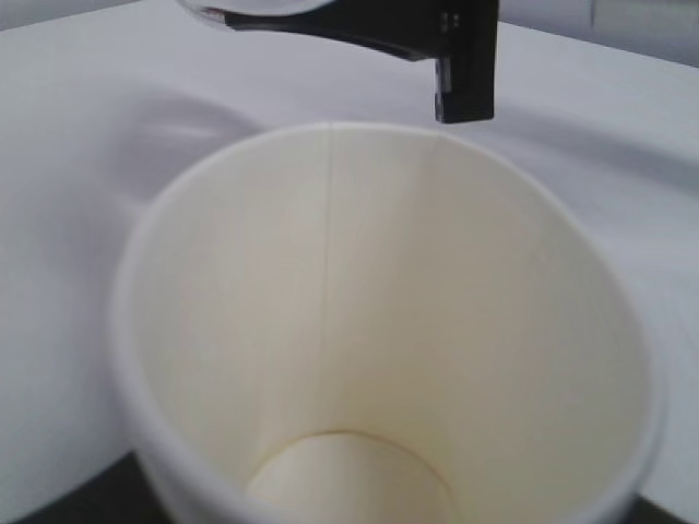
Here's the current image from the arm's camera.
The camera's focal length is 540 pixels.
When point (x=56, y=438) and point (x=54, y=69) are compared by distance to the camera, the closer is point (x=56, y=438).
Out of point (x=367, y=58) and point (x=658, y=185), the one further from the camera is point (x=367, y=58).
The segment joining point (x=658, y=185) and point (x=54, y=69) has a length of 36 centimeters.
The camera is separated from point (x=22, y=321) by 17 centimeters.
